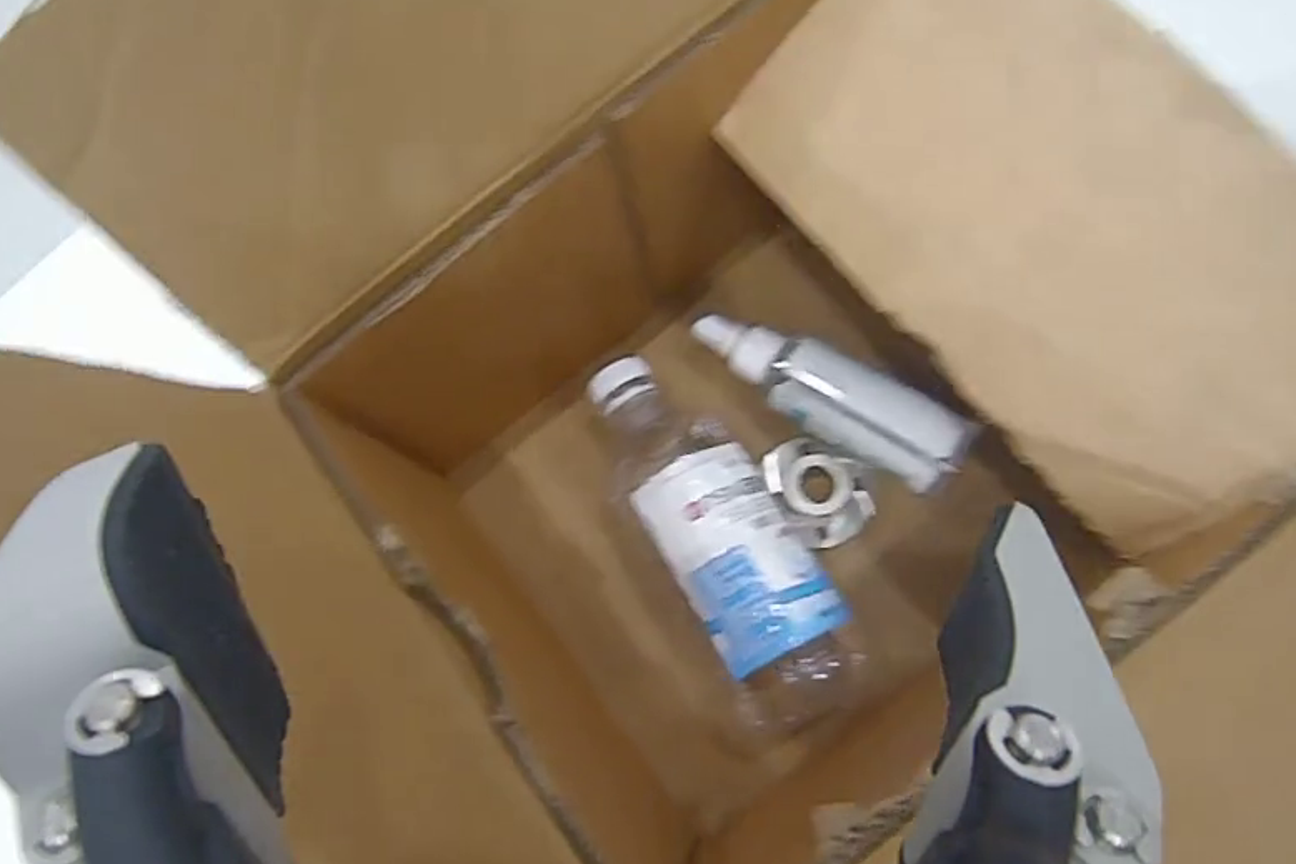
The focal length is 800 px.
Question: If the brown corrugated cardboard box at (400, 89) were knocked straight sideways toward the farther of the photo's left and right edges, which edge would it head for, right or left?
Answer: Right.

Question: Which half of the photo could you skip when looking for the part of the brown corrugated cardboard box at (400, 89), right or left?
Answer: Right.

